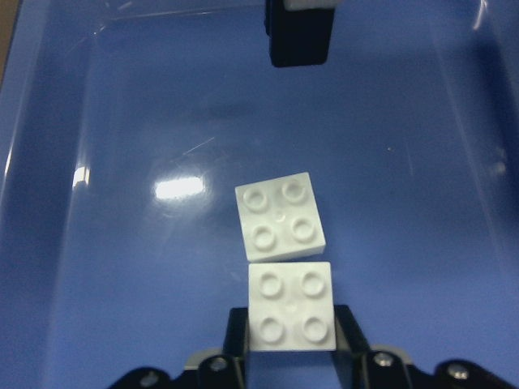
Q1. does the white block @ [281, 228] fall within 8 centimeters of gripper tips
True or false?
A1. true

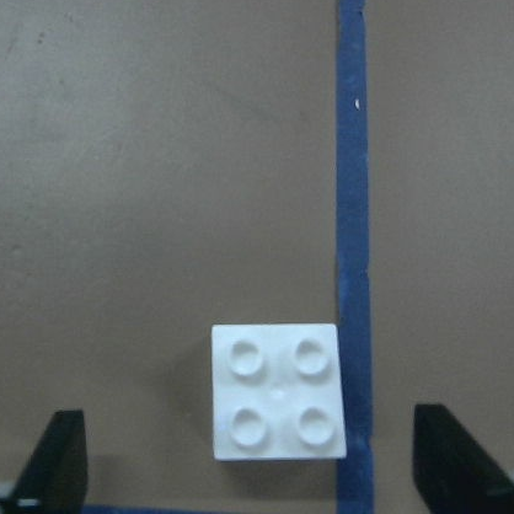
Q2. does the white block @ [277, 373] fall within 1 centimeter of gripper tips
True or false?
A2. false

